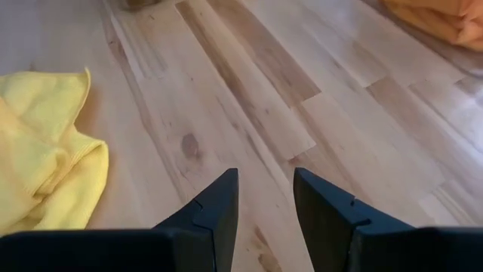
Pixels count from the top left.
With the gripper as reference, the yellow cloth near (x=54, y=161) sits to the left.
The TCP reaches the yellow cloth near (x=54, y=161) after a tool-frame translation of 17.0 cm to the left, 3.4 cm down and 8.6 cm forward.
